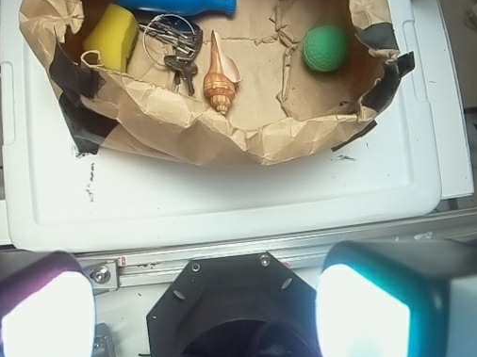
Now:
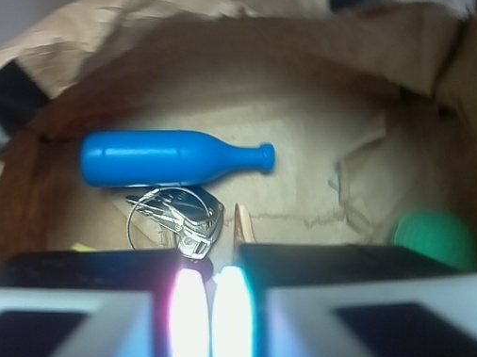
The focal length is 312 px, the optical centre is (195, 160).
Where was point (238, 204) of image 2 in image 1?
[213, 30]
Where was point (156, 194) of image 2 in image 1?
[161, 18]
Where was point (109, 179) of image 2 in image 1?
[134, 3]
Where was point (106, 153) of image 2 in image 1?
out of view
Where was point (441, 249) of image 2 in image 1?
[329, 43]
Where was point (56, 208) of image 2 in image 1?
[87, 34]
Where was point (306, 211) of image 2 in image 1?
[255, 35]
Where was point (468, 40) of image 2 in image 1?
out of view
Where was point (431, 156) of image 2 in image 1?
[329, 2]
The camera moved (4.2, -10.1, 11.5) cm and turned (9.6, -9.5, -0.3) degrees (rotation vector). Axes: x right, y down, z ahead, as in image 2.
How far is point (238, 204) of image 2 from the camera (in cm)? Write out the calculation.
Match in image 1: (213, 30)
Lens distortion: small
Without the rotation = (213, 30) rotated by (-9.6, 9.5, 0.3) degrees = (264, 86)
Shift in y = 86 - 204 = -118 px
Pixels from centre = 86 - 160 = -74 px
Depth = (focal length * move down - pixels from centre * move ahead) / shift = (312 * (-10.1) - (-74) * 11.5) / (-118) = (-3151.2 - (-851)) / (-118) = -2300.2 / (-118) = 19.5 cm
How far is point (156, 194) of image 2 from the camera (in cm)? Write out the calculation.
Match in image 1: (161, 18)
Lens distortion: small
Without the rotation = (161, 18) rotated by (-9.6, 9.5, 0.3) degrees = (214, 78)
Shift in y = 78 - 194 = -116 px
Pixels from centre = 78 - 160 = -82 px
Depth = (focal length * move down - pixels from centre * move ahead) / shift = (312 * (-10.1) - (-82) * 11.5) / (-116) = (-3151.2 - (-943)) / (-116) = -2208.2 / (-116) = 19.0 cm
